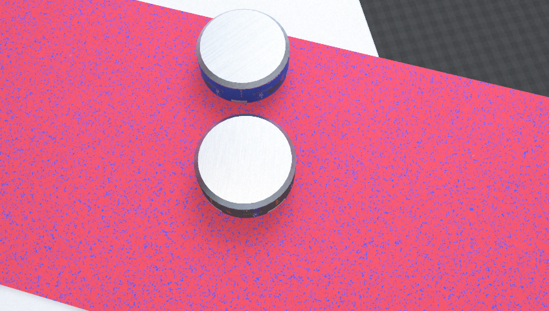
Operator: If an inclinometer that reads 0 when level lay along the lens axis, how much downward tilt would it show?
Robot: 69°
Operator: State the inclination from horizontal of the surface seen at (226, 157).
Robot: 0°
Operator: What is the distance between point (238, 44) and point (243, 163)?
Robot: 11.4 centimeters
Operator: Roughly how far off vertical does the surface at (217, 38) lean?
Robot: 90°
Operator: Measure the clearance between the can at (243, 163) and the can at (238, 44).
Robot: 2.4 centimeters
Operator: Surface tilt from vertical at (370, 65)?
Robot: 90°
